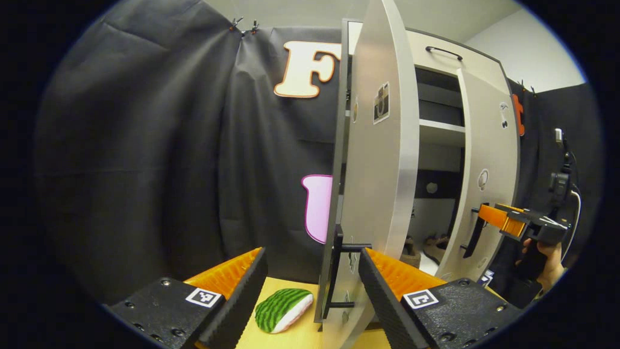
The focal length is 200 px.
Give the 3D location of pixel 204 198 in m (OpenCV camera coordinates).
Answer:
(-0.419, 0.110, 0.682)

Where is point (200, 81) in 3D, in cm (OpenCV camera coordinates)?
(-44.0, -41.0, 59.4)

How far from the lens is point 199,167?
0.656 meters

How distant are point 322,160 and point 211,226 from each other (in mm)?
555

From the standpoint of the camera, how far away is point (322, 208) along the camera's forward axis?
713 millimetres

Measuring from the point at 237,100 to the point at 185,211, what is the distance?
1.802 ft

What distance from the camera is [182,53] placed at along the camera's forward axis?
1.531ft

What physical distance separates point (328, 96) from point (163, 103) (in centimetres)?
60.7

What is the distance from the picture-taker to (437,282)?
78mm

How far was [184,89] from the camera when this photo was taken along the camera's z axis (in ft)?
1.745

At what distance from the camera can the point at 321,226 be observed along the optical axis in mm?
718

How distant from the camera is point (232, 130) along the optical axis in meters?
0.733

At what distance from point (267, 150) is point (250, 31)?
2.476 ft

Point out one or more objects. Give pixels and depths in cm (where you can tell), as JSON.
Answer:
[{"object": "black handle", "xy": [334, 271]}, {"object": "shoe cabinet", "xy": [443, 127], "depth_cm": 36.5}]

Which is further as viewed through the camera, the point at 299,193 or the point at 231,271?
the point at 299,193

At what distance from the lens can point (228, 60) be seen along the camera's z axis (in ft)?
2.270

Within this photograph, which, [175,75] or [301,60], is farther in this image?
[301,60]

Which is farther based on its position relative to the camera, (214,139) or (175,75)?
(214,139)
